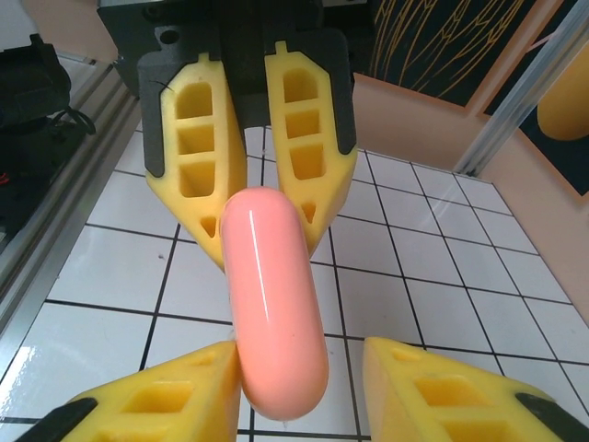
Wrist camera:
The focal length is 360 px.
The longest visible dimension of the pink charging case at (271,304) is 57 mm.
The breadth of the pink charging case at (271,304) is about 21 mm.
